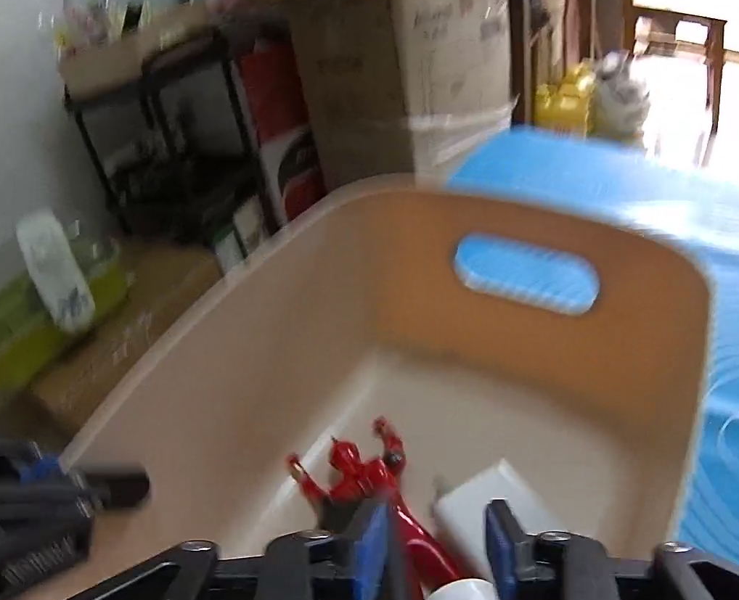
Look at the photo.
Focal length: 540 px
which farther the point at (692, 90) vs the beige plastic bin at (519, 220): The point at (692, 90)
